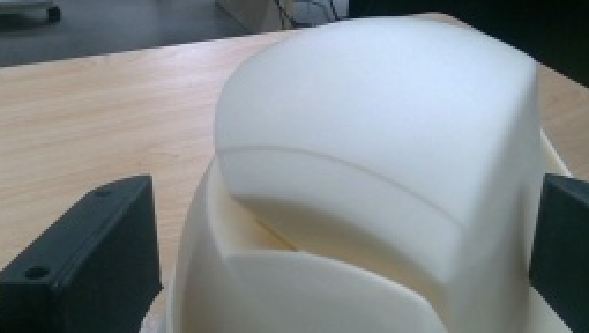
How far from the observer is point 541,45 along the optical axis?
4.582ft

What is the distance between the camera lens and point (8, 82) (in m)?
0.447

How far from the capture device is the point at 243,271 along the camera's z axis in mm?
79

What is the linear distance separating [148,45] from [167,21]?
0.701 feet

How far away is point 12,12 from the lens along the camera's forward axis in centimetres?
175.5

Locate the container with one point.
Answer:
(359, 246)

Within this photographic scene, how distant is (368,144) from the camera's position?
0.102 m

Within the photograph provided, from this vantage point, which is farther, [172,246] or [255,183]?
[172,246]

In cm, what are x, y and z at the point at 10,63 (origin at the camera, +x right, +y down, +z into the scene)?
(-91.3, -33.0, 160.8)

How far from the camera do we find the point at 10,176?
35.1 cm

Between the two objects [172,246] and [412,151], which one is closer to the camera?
[412,151]

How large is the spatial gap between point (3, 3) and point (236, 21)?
0.839 metres

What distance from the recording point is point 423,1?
5.385 feet

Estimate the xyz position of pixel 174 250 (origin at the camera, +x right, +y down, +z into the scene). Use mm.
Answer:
(-76, 53, 316)

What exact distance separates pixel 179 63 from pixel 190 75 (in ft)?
0.083

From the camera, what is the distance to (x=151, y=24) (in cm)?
195.4

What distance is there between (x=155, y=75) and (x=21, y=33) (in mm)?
1571

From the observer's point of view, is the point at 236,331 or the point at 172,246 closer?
the point at 236,331
